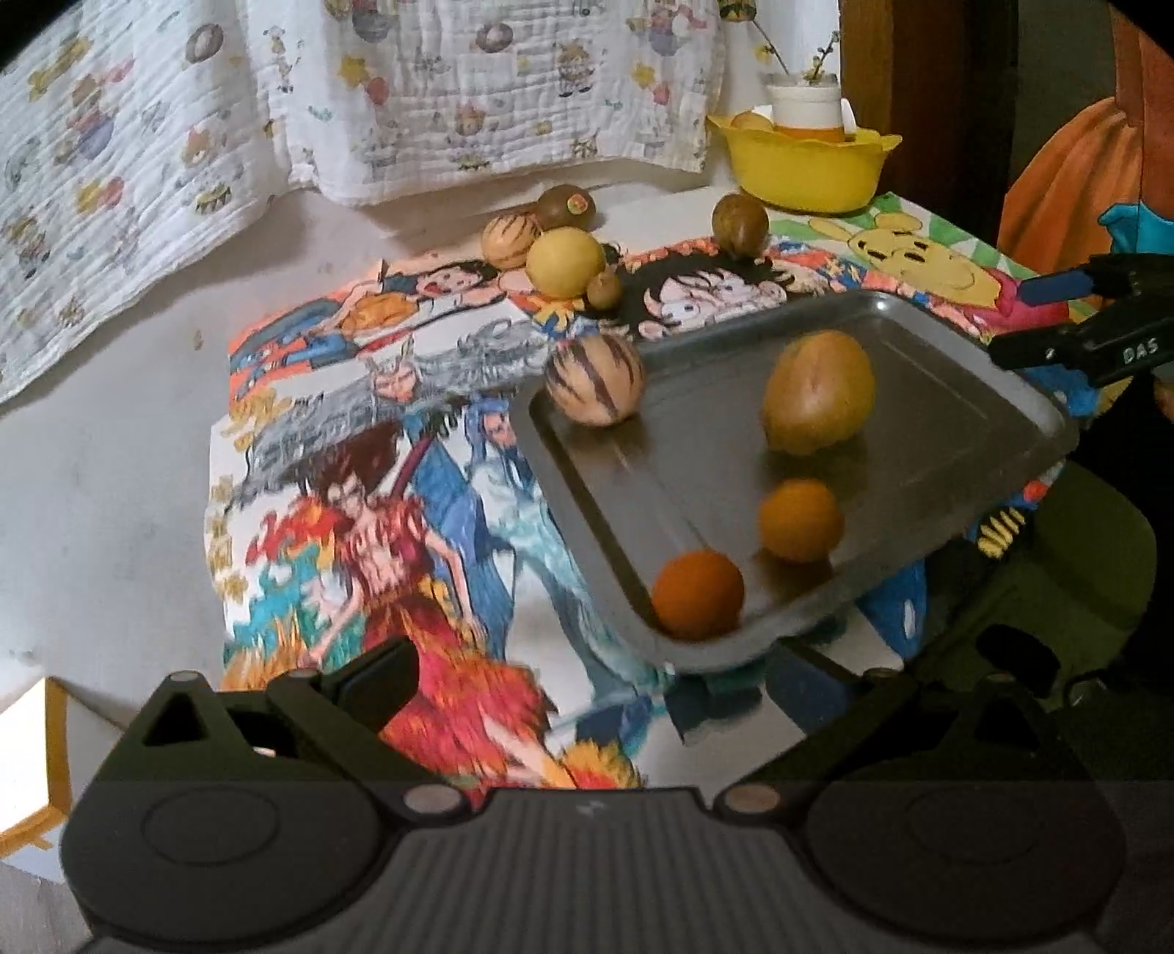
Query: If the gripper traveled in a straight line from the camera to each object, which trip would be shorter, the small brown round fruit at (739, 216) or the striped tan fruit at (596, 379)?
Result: the striped tan fruit
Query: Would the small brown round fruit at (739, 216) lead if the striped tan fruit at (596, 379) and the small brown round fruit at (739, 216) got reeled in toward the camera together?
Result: no
